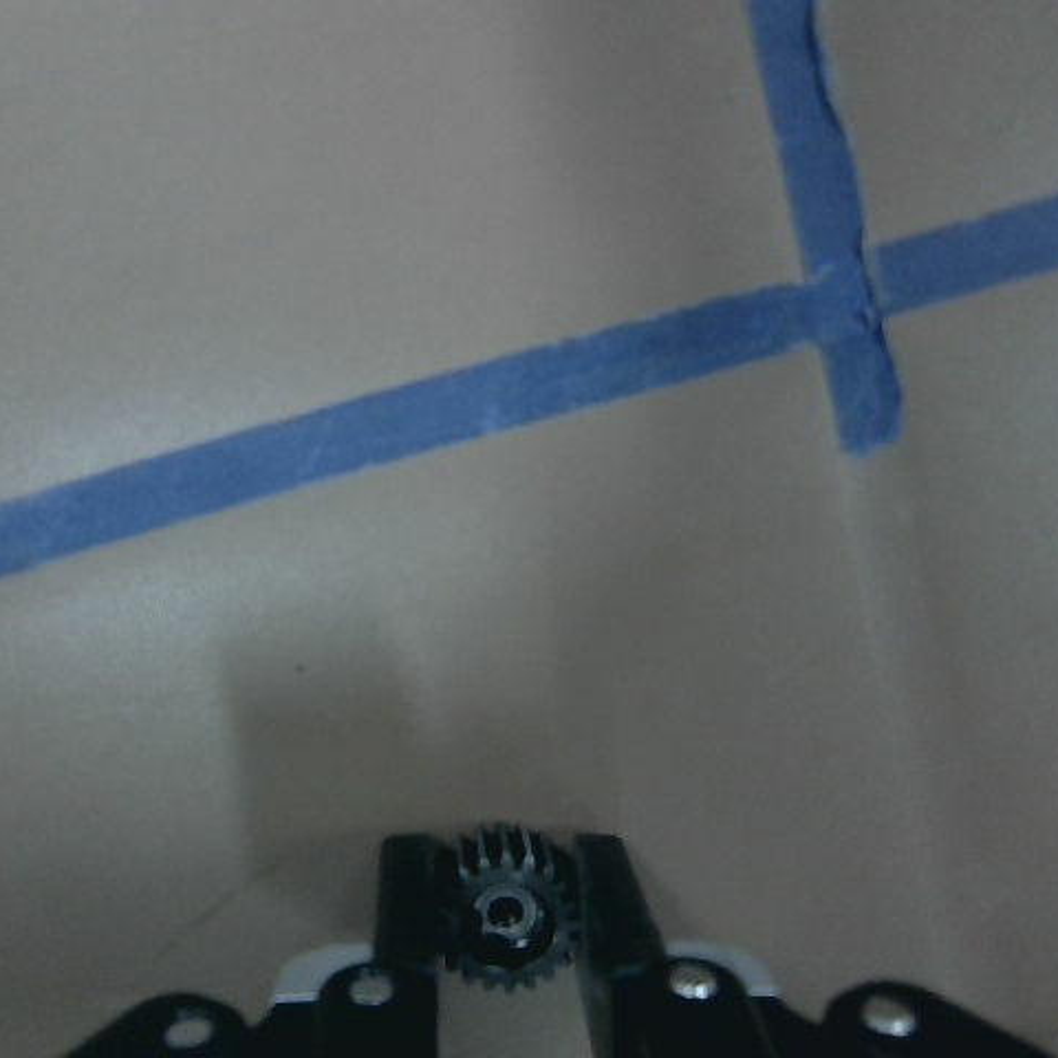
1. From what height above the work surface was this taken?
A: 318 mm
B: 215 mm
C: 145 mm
C
